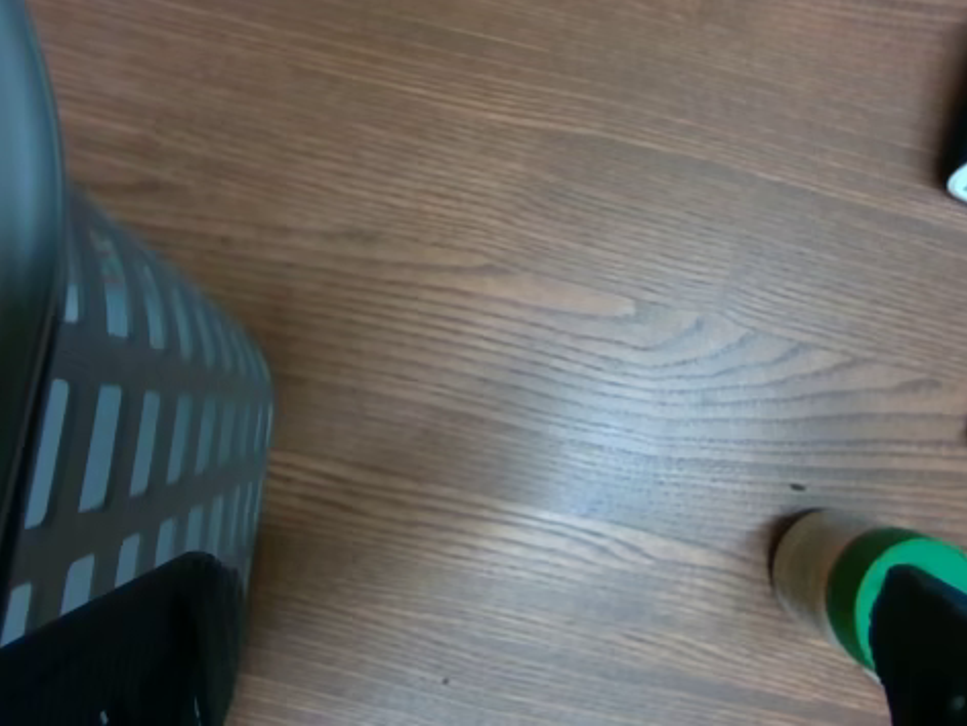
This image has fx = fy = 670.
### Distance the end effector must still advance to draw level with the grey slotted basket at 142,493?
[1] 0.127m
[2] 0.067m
2

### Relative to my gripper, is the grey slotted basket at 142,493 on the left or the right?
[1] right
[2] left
2

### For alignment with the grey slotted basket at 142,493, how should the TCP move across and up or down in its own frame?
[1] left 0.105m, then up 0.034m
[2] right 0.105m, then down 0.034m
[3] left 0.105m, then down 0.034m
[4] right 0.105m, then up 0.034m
3

